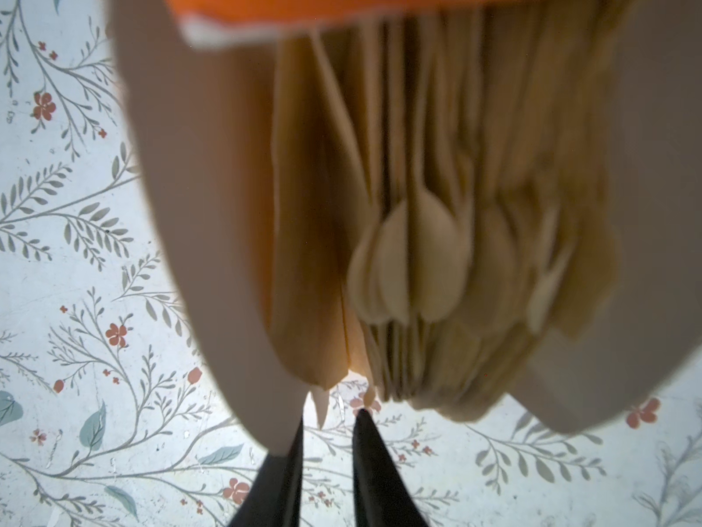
the spot at (185,494) distance from lens = 17 centimetres
distance from the spot at (68,128) to the spot at (316,467) = 21 centimetres
sensor-to-spot at (316,467) distance = 16 centimetres
the spot at (68,128) depth = 14 centimetres
the spot at (615,456) depth estimate = 15 centimetres
distance from camera to the spot at (61,423) = 16 centimetres
depth at the spot at (63,474) = 17 centimetres
viewer distance to the spot at (74,362) = 16 centimetres
